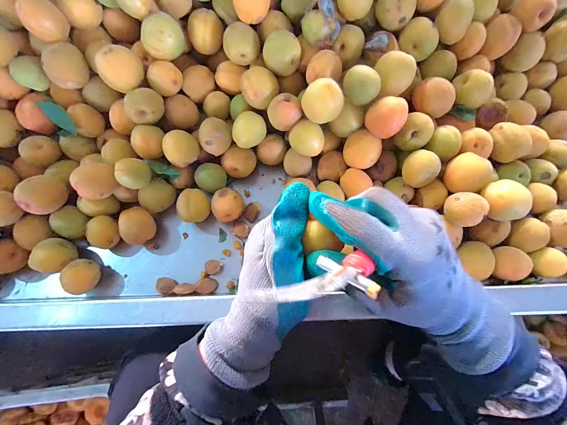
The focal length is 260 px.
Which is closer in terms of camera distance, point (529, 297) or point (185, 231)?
point (529, 297)

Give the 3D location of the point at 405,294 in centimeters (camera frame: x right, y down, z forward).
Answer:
(8.1, 5.5, 17.4)

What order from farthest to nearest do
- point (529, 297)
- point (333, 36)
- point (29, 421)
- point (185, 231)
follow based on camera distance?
point (29, 421) > point (185, 231) > point (333, 36) > point (529, 297)

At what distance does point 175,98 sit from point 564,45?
0.489 meters

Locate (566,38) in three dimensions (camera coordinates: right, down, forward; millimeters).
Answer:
(350, -215, 323)

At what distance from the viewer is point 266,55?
30.0 centimetres

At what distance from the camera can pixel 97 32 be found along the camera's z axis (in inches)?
12.81

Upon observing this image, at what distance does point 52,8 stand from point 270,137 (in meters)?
0.269

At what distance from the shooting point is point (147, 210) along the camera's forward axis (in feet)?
1.063

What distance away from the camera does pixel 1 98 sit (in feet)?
1.044

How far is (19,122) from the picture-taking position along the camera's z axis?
325 mm

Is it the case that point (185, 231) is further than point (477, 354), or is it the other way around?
point (185, 231)

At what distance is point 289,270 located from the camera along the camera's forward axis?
18.1 cm

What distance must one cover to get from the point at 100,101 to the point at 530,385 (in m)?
0.505

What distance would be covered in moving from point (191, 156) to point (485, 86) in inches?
13.96

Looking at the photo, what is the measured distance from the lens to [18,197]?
0.287 metres

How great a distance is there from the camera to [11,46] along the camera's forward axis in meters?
0.303

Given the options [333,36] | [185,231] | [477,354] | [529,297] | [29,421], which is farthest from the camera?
[29,421]

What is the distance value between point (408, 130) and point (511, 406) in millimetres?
256

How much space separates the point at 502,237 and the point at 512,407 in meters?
0.178

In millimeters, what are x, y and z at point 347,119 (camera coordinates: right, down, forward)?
(75, -108, 305)

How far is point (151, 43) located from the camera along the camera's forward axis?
29.2cm
